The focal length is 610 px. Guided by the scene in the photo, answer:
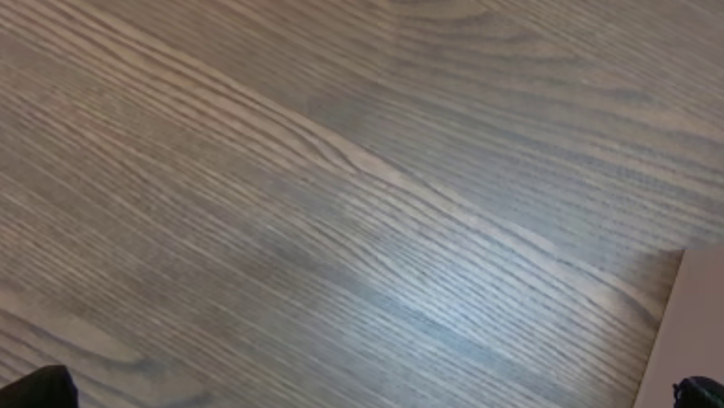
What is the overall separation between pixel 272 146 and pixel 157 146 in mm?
67

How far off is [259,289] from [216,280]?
0.025m

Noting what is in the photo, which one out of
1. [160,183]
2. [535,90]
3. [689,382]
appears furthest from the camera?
[535,90]

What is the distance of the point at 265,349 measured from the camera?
33.9 centimetres

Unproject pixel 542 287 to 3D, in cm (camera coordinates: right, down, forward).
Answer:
(10.6, 4.9, 35.4)

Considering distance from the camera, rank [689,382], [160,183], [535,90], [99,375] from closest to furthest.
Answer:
[689,382] < [99,375] < [160,183] < [535,90]

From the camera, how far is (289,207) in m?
0.355

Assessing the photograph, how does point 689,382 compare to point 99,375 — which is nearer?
point 689,382

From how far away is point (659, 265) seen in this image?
361mm

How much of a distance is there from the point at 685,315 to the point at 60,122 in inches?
14.70

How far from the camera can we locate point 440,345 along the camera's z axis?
0.344 meters

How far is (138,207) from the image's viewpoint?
35.0 cm

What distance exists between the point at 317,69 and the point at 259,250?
4.56 inches

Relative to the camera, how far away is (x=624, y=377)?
34.7 cm

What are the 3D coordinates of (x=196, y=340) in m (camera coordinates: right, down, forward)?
(-0.091, 0.074, 0.337)

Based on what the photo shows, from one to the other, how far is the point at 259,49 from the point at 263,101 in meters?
0.034

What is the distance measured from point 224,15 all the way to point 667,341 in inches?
12.84

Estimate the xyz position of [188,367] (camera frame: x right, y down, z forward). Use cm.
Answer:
(-9.4, 8.9, 33.4)

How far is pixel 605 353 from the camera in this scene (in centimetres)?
34.8

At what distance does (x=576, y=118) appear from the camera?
376 millimetres

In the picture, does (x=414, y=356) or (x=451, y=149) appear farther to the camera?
(x=451, y=149)

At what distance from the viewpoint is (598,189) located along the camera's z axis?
368mm
